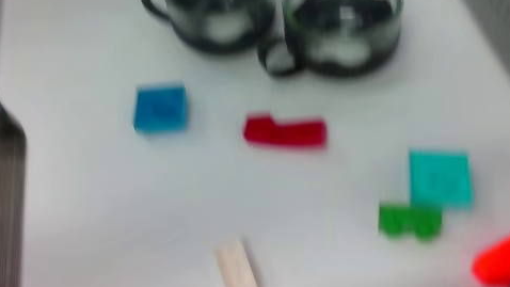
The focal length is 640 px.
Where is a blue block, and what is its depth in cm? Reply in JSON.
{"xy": [441, 174], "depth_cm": 36.7}
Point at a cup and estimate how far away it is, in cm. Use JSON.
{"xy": [220, 11], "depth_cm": 46.3}
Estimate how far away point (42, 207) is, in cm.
39.5
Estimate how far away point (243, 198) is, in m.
0.379
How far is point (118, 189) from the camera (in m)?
0.395
